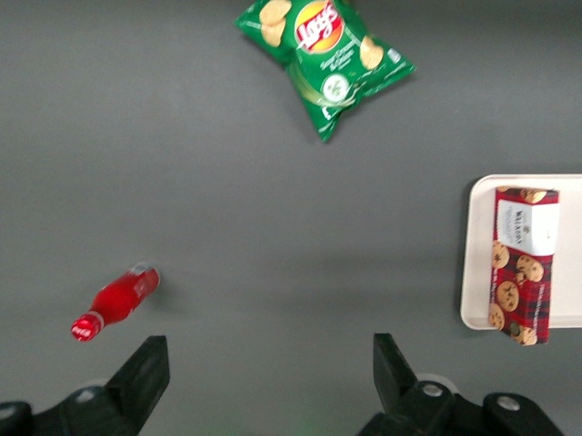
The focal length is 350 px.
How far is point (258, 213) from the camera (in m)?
0.565
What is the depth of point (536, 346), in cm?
62.8
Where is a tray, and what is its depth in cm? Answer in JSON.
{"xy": [566, 277], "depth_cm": 61.0}
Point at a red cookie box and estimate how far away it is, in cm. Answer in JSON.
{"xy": [526, 211], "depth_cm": 50.8}
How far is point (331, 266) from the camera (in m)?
0.585
